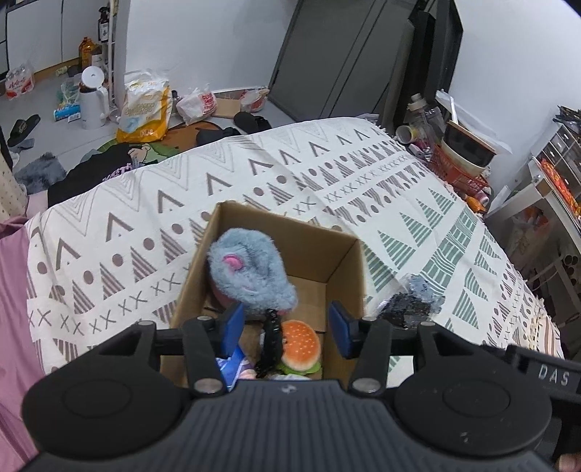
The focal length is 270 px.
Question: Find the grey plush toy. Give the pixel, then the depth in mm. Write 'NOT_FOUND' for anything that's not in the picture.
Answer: (250, 275), 253 mm

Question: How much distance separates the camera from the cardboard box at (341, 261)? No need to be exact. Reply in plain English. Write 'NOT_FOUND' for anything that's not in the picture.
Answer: About 304 mm.

